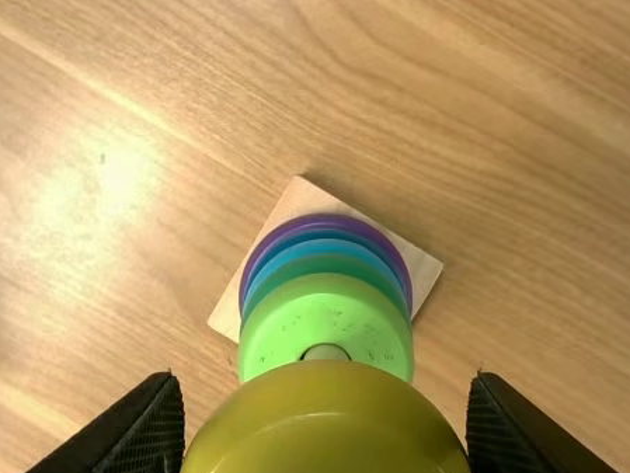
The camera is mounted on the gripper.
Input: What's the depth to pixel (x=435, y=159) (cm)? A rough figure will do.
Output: roughly 27 cm
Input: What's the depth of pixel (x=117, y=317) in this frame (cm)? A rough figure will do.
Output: roughly 28 cm
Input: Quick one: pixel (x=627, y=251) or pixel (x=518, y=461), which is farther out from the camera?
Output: pixel (x=627, y=251)
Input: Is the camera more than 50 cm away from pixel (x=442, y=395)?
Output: nope
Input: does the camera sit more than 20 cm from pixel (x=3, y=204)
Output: yep
